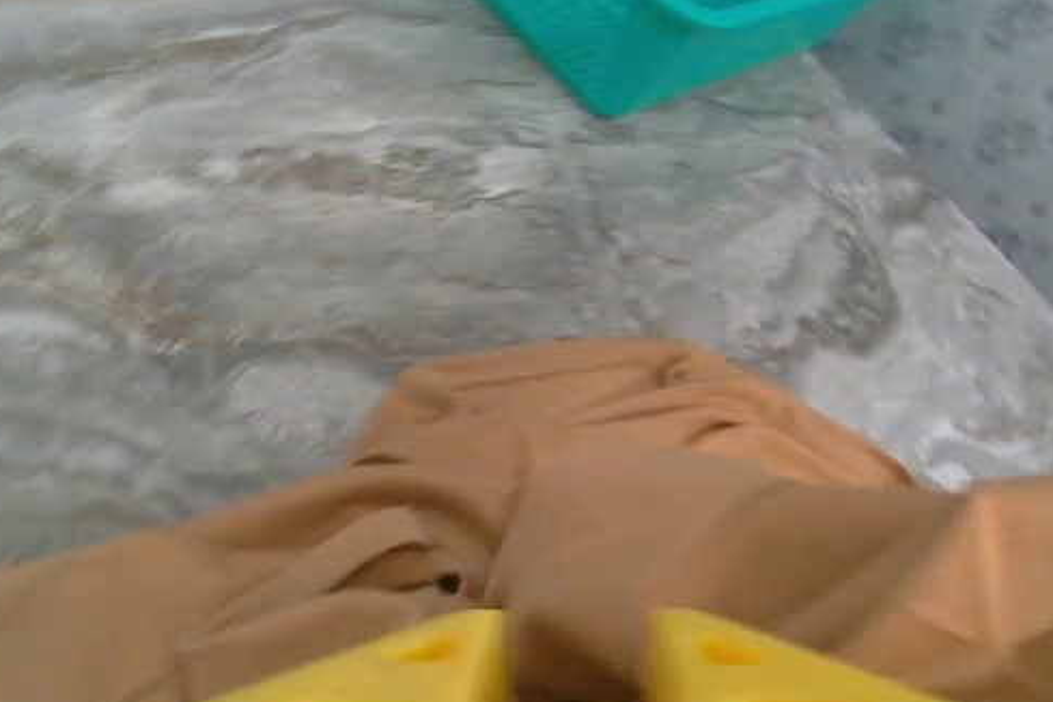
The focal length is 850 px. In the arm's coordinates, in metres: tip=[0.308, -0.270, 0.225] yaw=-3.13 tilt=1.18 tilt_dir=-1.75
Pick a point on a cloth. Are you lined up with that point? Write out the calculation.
Cloth: at (162, 623)
Spot straight below the gripper: below the image
Gap right in the image ≈ -0.049 m
Gap up in the image ≈ 0.051 m
Image right, in the arm's axes = (cos(yaw), sin(yaw)) = (cos(-3.13), sin(-3.13)) = (-1.000, -0.012)
Image up, in the arm's axes = (-sin(yaw), cos(yaw)) = (0.012, -1.000)
Move = gap right · image right + gap up · image up = -0.049 · (-1.000, -0.012) + 0.051 · (0.012, -1.000) = (0.050, -0.050) m
Target = tip + move = (0.308, -0.270) + (0.050, -0.050) = (0.358, -0.320) m
Length of the move = √(0.050² + (-0.050)²) = 0.071 m
Lined up (within 0.02 m)? 0.071 ≥ 0.02, so no
